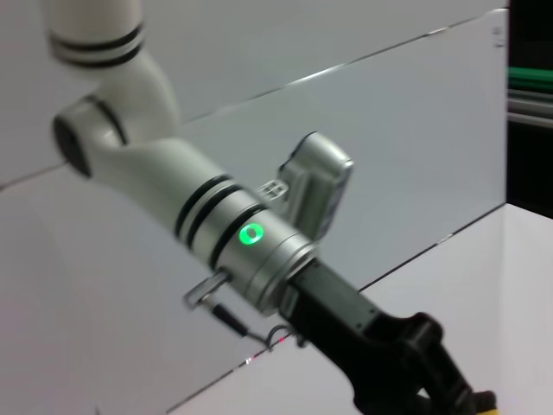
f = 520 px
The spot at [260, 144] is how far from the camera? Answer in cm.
69.4
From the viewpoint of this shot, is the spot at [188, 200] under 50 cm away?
Yes.
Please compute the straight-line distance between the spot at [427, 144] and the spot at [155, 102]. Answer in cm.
64.7
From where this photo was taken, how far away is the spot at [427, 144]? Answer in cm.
85.4
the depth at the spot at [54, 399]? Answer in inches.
25.7
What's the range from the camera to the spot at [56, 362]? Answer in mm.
642
